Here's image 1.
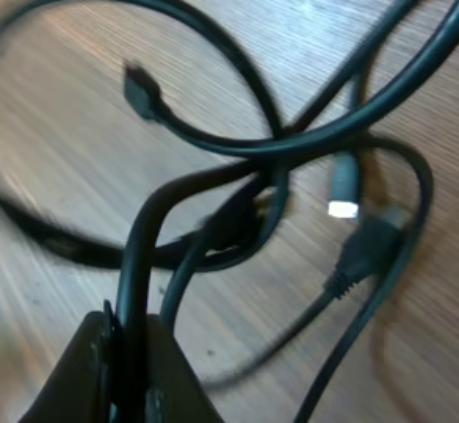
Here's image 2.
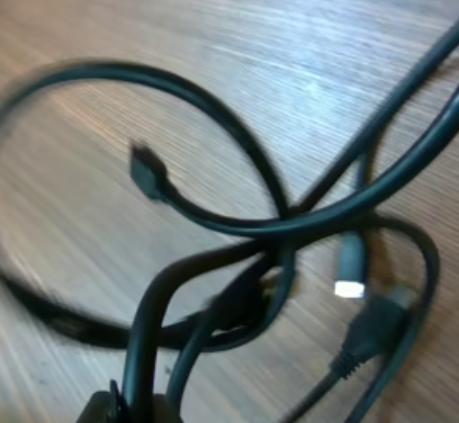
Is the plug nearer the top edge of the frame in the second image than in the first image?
No
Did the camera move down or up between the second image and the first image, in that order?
Down
